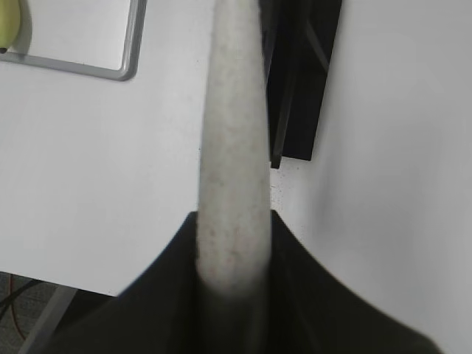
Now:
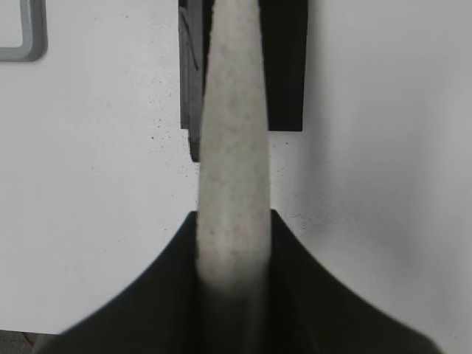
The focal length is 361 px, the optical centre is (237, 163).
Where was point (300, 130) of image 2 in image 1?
[310, 159]
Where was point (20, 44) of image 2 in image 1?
[118, 68]
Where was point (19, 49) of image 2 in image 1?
[117, 71]
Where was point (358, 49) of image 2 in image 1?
[359, 108]
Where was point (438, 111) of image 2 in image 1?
[413, 161]
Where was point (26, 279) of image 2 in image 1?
[81, 243]
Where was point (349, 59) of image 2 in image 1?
[352, 114]
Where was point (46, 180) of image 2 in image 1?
[114, 168]
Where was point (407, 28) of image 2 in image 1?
[397, 98]
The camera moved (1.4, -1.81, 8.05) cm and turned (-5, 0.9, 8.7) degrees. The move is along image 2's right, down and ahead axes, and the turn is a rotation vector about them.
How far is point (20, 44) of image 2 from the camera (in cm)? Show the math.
In image 1: (118, 68)
Lens distortion: small
Without the rotation = (118, 68) rotated by (5, -0.9, -8.7) degrees = (93, 53)
Shift in x = 93 - 20 = 73 px
Pixels from centre = 93 - 237 = -144 px
Depth = (focal length * move right - pixels from centre * move ahead) / shift = (361 * 1.4 - (-144) * 8.05) / 73 = (505.4 - (-1159.2)) / 73 = 1664.6 / 73 = 22.8 cm
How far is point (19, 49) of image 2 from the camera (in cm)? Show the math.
In image 1: (117, 71)
Lens distortion: small
Without the rotation = (117, 71) rotated by (5, -0.9, -8.7) degrees = (92, 57)
Shift in x = 92 - 19 = 73 px
Pixels from centre = 92 - 237 = -145 px
Depth = (focal length * move right - pixels from centre * move ahead) / shift = (361 * 1.4 - (-145) * 8.05) / 73 = (505.4 - (-1167.25)) / 73 = 1672.65 / 73 = 22.9 cm
